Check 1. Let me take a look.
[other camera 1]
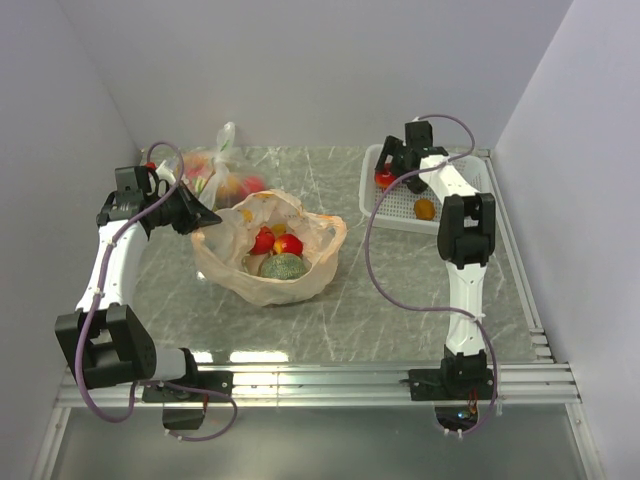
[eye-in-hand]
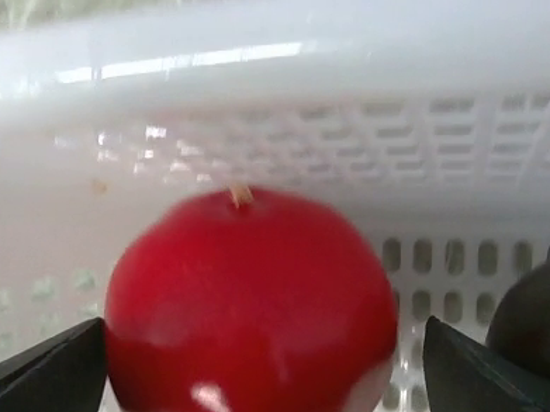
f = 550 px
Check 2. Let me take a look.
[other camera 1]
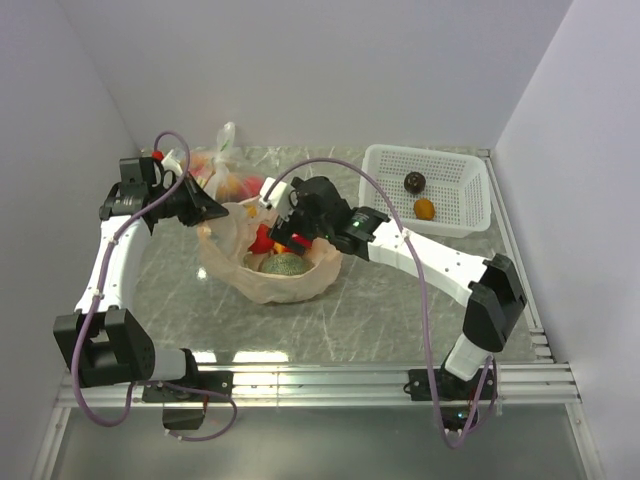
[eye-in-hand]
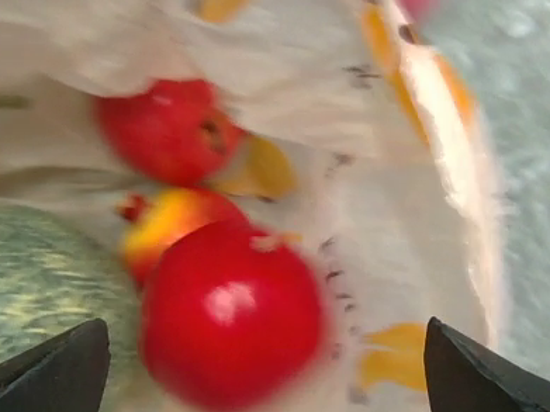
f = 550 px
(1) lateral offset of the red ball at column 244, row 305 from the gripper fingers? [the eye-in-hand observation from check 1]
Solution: Left 0.3 cm
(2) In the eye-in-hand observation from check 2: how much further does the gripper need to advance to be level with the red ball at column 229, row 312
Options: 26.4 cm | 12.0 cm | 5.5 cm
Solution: 5.5 cm
